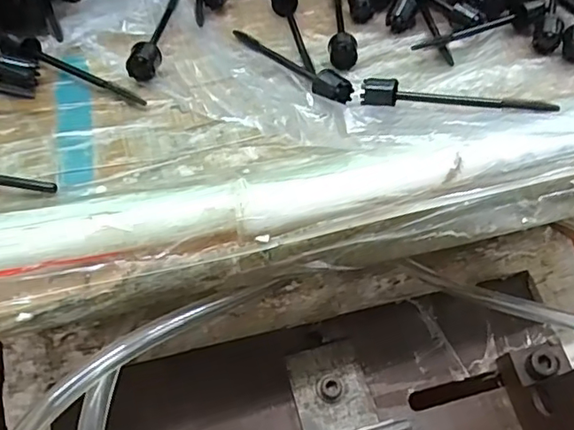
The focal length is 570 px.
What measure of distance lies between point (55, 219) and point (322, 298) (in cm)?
15.1

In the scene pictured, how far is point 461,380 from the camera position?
0.275m

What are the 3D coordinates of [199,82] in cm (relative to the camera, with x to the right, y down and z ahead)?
(-4.4, -6.6, 28.6)

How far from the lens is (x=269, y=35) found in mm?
317

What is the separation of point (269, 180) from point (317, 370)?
10.4cm

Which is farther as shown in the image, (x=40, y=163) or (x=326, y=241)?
(x=40, y=163)

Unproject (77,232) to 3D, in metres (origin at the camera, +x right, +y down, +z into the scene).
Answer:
(-0.072, 0.006, 0.198)

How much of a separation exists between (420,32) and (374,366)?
18.6cm

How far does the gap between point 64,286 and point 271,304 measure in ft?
0.407

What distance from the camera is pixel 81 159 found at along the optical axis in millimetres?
248

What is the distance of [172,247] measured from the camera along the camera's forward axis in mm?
204

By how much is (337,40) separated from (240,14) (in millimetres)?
73

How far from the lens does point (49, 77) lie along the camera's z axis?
29.0cm

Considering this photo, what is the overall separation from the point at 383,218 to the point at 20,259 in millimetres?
131

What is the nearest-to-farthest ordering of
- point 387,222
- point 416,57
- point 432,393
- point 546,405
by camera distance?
1. point 387,222
2. point 546,405
3. point 432,393
4. point 416,57

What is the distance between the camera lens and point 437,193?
221 millimetres

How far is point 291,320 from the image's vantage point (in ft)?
0.981

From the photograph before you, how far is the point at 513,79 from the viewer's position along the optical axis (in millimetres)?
287

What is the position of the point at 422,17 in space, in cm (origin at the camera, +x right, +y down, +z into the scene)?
(7.9, -11.5, 32.8)

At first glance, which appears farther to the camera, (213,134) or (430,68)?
(430,68)

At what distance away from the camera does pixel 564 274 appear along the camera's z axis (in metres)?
0.324

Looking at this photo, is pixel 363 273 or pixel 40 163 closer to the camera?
pixel 40 163

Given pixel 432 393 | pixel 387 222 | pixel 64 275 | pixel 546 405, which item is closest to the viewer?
pixel 64 275
